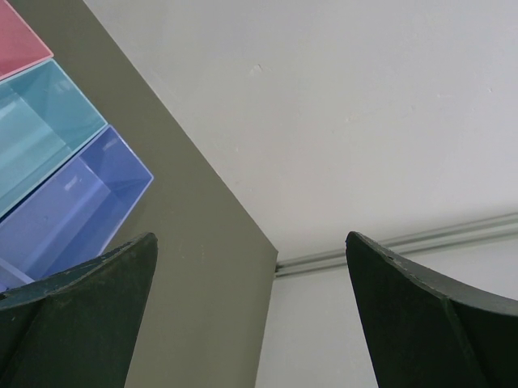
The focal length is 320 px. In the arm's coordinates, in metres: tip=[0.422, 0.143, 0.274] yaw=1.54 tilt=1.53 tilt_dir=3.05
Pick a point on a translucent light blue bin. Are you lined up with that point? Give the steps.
Translucent light blue bin: at (49, 119)
Spot straight below the gripper: left of the image
Error right in the image ≈ -0.043 m (measured parallel to the ground, though from here the point appears right of the landing spot)
Error up in the image ≈ 0.188 m
Image right, in the arm's axes = (cos(yaw), sin(yaw)) = (cos(1.54), sin(1.54)) = (0.031, 1.000)
Image up, in the arm's axes = (-sin(yaw), cos(yaw)) = (-1.000, 0.031)
Move = error right · image right + error up · image up = -0.043 · (0.031, 1.000) + 0.188 · (-1.000, 0.031) = (-0.189, -0.037) m
New position = tip + move = (0.422, 0.143) + (-0.189, -0.037) = (0.233, 0.106) m
Distance to move = √((-0.189)² + (-0.037)²) = 0.193 m
Lined up (within 0.02 m)? 0.193 ≥ 0.02, so no
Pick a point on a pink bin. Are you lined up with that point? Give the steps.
Pink bin: at (22, 50)
Spot straight below the gripper: left of the image
Error right in the image ≈ -0.095 m (measured parallel to the ground, though from here the point appears right of the landing spot)
Error up in the image ≈ 0.208 m
Image right, in the arm's axes = (cos(yaw), sin(yaw)) = (cos(1.54), sin(1.54)) = (0.031, 1.000)
Image up, in the arm's axes = (-sin(yaw), cos(yaw)) = (-1.000, 0.031)
Move = error right · image right + error up · image up = -0.095 · (0.031, 1.000) + 0.208 · (-1.000, 0.031) = (-0.211, -0.089) m
New position = tip + move = (0.422, 0.143) + (-0.211, -0.089) = (0.211, 0.054) m
Distance to move = √((-0.211)² + (-0.089)²) = 0.229 m
Lined up (within 0.02 m)? 0.229 ≥ 0.02, so no
